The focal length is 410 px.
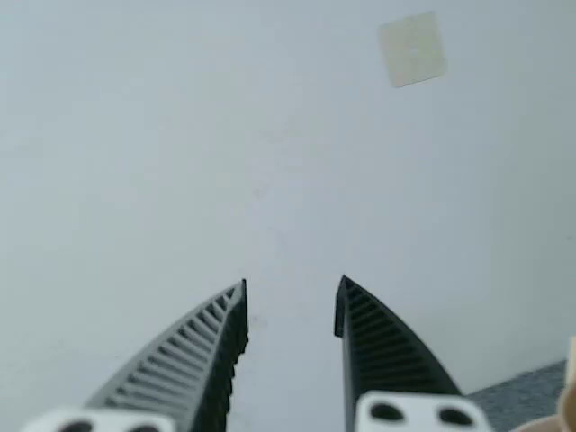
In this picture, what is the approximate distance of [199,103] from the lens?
1.557ft

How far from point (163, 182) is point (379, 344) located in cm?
43.2

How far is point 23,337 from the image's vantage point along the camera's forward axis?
52.5 cm

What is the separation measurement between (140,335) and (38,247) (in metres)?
0.166

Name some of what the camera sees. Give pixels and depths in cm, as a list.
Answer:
- wall (270, 134): 48.4 cm

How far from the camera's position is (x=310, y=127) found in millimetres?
484

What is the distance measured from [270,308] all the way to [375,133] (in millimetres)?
254

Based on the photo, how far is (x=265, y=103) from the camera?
1.566 feet

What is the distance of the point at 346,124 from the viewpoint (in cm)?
48.5

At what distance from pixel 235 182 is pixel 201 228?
7.1 cm

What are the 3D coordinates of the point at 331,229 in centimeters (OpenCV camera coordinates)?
(6.3, 2.0, 50.7)

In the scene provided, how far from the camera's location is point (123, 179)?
48.7cm

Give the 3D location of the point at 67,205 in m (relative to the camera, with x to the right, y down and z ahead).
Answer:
(-0.255, -0.009, 0.491)

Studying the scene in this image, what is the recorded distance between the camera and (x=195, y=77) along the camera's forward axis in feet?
1.538

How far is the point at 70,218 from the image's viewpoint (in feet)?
1.622
